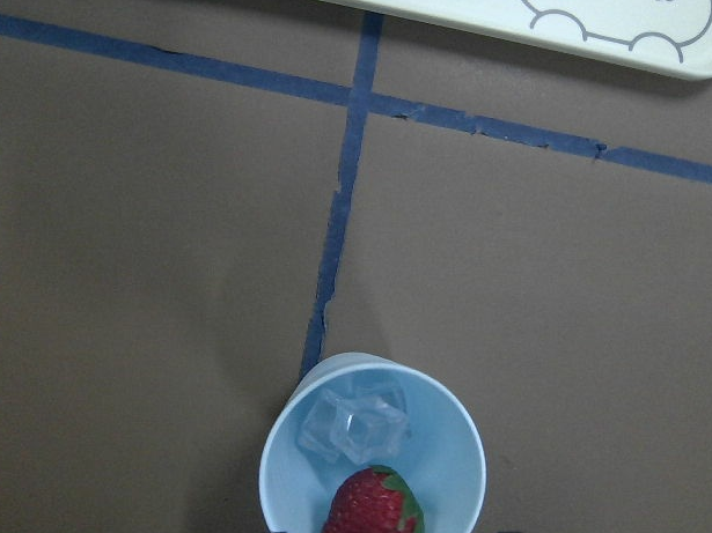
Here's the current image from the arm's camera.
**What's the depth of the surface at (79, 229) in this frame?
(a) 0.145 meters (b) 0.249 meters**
(b)

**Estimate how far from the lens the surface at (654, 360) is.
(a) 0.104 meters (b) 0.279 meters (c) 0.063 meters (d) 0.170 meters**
(b)

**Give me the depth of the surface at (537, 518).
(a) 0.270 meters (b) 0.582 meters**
(a)

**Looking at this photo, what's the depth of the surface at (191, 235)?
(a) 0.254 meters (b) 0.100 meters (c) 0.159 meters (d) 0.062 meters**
(a)

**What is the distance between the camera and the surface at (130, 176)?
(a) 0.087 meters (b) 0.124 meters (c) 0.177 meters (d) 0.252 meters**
(d)

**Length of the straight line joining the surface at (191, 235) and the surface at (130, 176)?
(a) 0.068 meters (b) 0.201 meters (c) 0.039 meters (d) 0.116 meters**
(c)

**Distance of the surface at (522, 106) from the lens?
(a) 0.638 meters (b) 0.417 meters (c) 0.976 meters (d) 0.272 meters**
(d)

